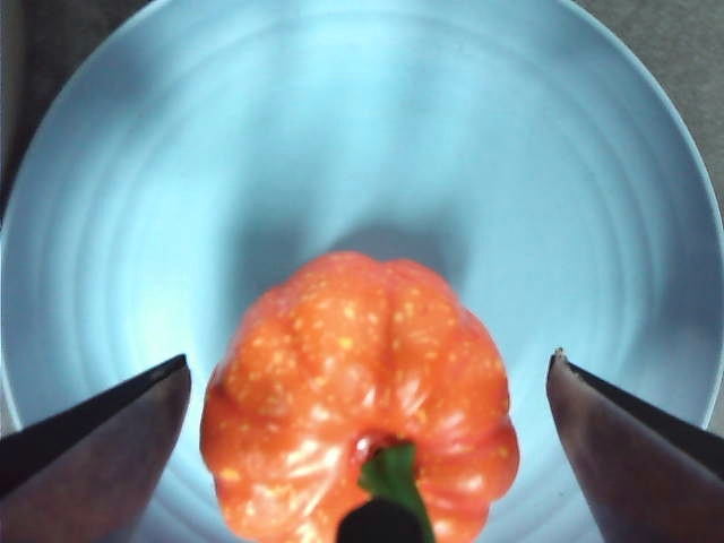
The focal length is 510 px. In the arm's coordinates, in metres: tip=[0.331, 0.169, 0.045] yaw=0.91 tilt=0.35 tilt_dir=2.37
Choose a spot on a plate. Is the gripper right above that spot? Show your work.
Plate: pixel (362, 136)
Where the gripper would land: (370, 368)
Error right in the image ≈ -0.002 m
Error up in the image ≈ 0.068 m
Image right, in the arm's axes = (cos(yaw), sin(yaw)) = (cos(0.91), sin(0.91)) = (0.614, 0.790)
Image up, in the arm's axes = (-sin(yaw), cos(yaw)) = (-0.790, 0.614)
Move = error right × image right + error up × image up = -0.002 × (0.614, 0.790) + 0.068 × (-0.790, 0.614) = (-0.055, 0.040) m
Goal = tip + move = (0.331, 0.169) + (-0.055, 0.040) = (0.276, 0.209) m
Distance to move = √((-0.055)² + 0.040²) = 0.068 m
Lined up (within 0.02 m)? 0.068 ≥ 0.02, so no
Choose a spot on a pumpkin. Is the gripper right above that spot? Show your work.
Pumpkin: pixel (362, 386)
Where the gripper would land: (370, 368)
Error right in the image ≈ -0.003 m
Error up in the image ≈ 0.001 m
Image right, in the arm's axes = (cos(yaw), sin(yaw)) = (cos(0.91), sin(0.91)) = (0.614, 0.790)
Image up, in the arm's axes = (-sin(yaw), cos(yaw)) = (-0.790, 0.614)
Move = error right × image right + error up × image up = -0.003 × (0.614, 0.790) + 0.001 × (-0.790, 0.614) = (-0.003, -0.002) m
Goal = tip + move = (0.331, 0.169) + (-0.003, -0.002) = (0.328, 0.167) m
Distance to move = √((-0.003)² + (-0.002)²) = 0.004 m
Lined up (within 0.02 m)? 0.004 < 0.02, so yes
